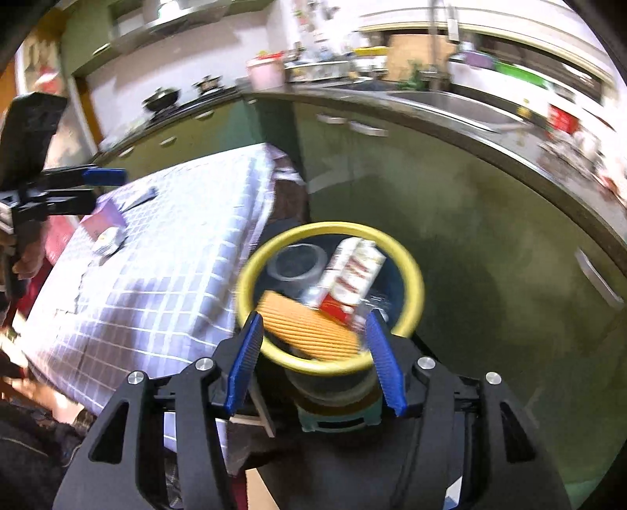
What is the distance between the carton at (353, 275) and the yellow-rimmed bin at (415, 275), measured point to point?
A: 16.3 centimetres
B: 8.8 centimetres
B

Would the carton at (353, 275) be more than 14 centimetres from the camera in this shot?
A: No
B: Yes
B

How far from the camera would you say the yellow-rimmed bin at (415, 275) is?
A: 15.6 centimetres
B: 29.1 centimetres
B

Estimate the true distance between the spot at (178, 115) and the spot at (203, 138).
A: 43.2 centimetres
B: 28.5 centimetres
B

